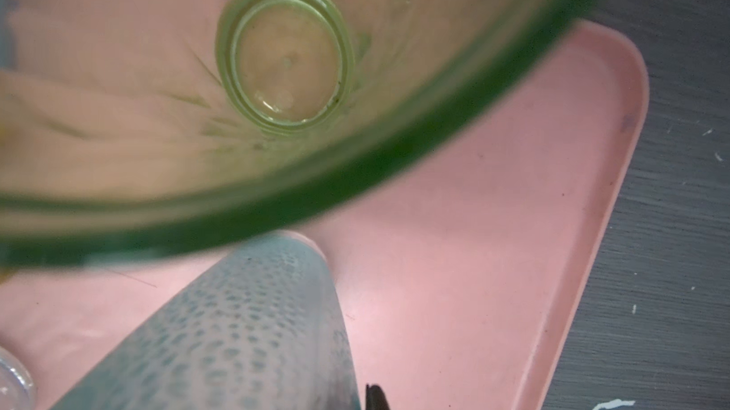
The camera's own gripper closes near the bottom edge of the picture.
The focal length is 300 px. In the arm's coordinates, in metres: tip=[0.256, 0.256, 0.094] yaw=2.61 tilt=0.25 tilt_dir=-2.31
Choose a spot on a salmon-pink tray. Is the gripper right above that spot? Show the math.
Salmon-pink tray: pixel (462, 250)
Spot straight below the gripper: (348, 289)
Offset right in the image ≈ 0.066 m
Offset up in the image ≈ 0.019 m
Image right, in the arm's axes = (cos(yaw), sin(yaw)) = (cos(2.61), sin(2.61)) = (-0.862, 0.507)
Image up, in the arm's axes = (-sin(yaw), cos(yaw)) = (-0.507, -0.862)
Move = offset right × image right + offset up × image up = 0.066 × (-0.862, 0.507) + 0.019 × (-0.507, -0.862) = (-0.067, 0.017) m
Target = tip + move = (0.256, 0.256) + (-0.067, 0.017) = (0.189, 0.273) m
Length of the move = √((-0.067)² + 0.017²) = 0.069 m
Lined up (within 0.02 m)? 0.069 ≥ 0.02, so no
